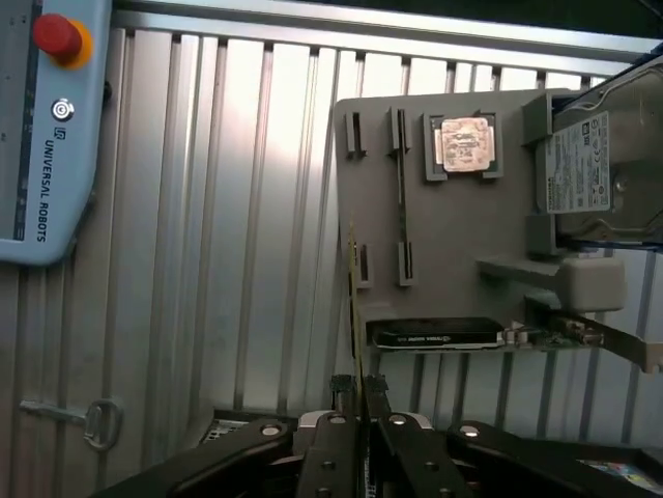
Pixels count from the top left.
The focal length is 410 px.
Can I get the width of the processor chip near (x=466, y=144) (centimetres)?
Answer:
Just about 4.7 centimetres.
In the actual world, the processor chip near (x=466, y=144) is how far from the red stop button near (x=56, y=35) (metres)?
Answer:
Estimated: 0.320 metres.
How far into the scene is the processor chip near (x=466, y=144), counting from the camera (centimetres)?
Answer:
33.5 centimetres, roughly.
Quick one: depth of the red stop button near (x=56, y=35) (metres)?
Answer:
About 0.290 metres from the camera.
